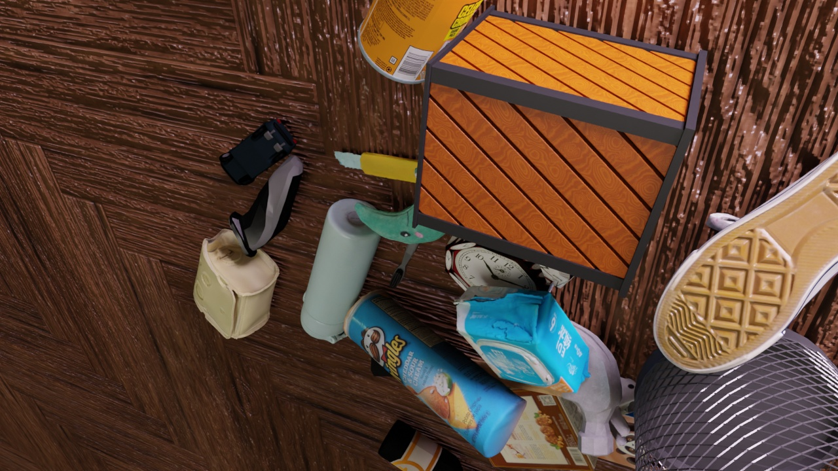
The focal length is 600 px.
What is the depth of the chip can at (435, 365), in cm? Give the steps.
Opposite edges: (349, 309), (512, 434)
Real span across the line of sight ≈ 23.2 cm
Apparent span = sqrt((512 - 349)^2 + (434 - 309)^2) = 205 px
Depth = focal length * real span / apparent span = 600 * 23.2 / 205 = 67.9 cm
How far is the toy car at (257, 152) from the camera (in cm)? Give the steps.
Opposite edges: (228, 175), (288, 130)
Real span across the line of sight ≈ 8.6 cm
Apparent span = sqrt((288 - 228)^2 + (175 - 130)^2) = 75 px
Depth = focal length * real span / apparent span = 600 * 8.6 / 75 = 68.8 cm
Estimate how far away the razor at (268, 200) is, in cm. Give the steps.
Opposite edges: (302, 162), (233, 232)
Real span across the line of sight ≈ 11.7 cm
Apparent span = sqrt((302 - 233)^2 + (232 - 162)^2) = 98 px
Depth = focal length * real span / apparent span = 600 * 11.7 / 98 = 71.6 cm
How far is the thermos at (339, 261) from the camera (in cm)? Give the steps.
Opposite edges: (360, 200), (321, 339)
Real span across the line of sight ≈ 17.5 cm
Apparent span = sqrt((360 - 321)^2 + (339 - 200)^2) = 144 px
Depth = focal length * real span / apparent span = 600 * 17.5 / 144 = 72.9 cm
